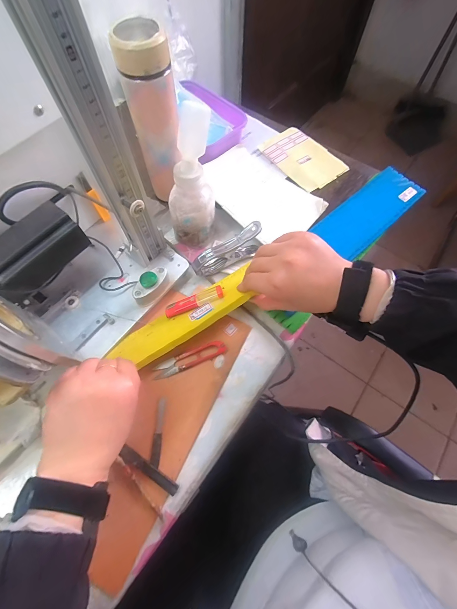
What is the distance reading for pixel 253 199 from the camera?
1.570ft

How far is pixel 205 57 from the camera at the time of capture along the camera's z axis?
0.749 meters

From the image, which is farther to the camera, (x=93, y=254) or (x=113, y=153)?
(x=93, y=254)

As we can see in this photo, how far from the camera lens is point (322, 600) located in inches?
8.39

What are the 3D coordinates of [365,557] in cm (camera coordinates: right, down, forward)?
(11.1, 20.4, 22.3)

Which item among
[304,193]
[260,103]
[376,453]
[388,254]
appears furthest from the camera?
[388,254]

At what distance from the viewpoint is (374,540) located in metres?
0.232

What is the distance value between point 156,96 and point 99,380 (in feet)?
1.097

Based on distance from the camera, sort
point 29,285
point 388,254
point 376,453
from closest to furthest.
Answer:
point 29,285 < point 376,453 < point 388,254

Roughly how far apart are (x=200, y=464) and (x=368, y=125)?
1.986m

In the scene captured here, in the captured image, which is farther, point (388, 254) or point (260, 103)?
point (388, 254)

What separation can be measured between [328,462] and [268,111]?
4.335ft

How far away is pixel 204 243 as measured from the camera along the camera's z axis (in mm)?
449

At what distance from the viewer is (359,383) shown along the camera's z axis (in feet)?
3.411

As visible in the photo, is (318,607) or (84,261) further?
(84,261)

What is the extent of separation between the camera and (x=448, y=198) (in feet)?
4.221

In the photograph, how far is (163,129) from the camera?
1.209 feet

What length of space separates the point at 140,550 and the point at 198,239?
396 millimetres

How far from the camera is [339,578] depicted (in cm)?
22.0

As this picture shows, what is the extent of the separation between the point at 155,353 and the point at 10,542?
0.196m

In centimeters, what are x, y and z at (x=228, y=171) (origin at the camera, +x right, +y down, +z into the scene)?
(-0.1, -23.9, 49.5)

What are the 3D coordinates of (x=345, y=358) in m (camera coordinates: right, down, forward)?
(0.454, 0.208, 1.069)

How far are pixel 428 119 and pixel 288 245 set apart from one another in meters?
1.603
